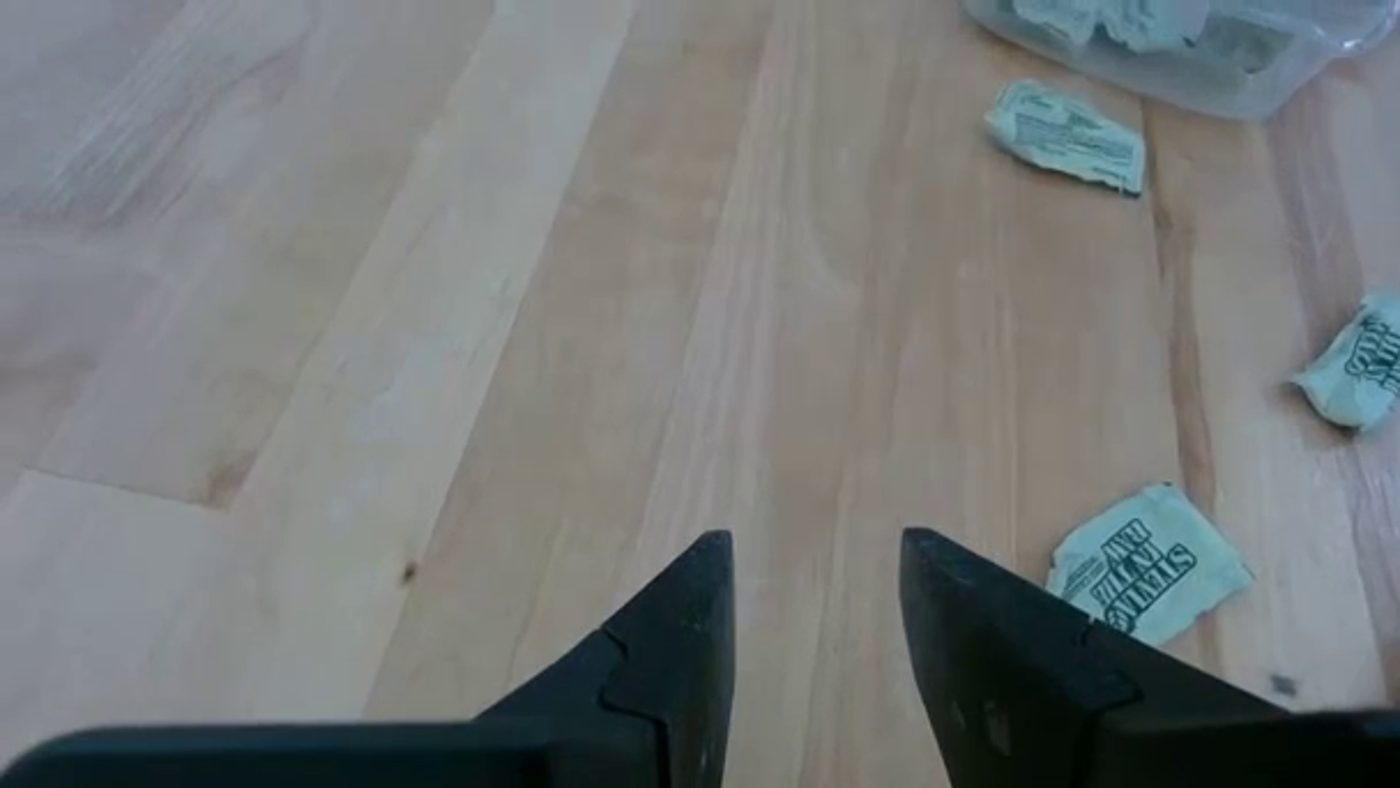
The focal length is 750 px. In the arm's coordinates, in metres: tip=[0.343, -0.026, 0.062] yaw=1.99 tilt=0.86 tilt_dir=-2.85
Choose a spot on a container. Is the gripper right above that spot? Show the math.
Container: at (1267, 44)
Spot straight below the gripper: (746, 649)
Error right in the image ≈ 0.180 m
Error up in the image ≈ 0.202 m
Image right, in the arm's axes = (cos(yaw), sin(yaw)) = (cos(1.99), sin(1.99)) = (-0.407, 0.913)
Image up, in the arm's axes = (-sin(yaw), cos(yaw)) = (-0.913, -0.407)
Move = error right · image right + error up · image up = 0.180 · (-0.407, 0.913) + 0.202 · (-0.913, -0.407) = (-0.258, 0.082) m
New position = tip + move = (0.343, -0.026) + (-0.258, 0.082) = (0.085, 0.056) m
Length of the move = √((-0.258)² + 0.082²) = 0.271 m
Lined up (within 0.02 m)? 0.271 ≥ 0.02, so no
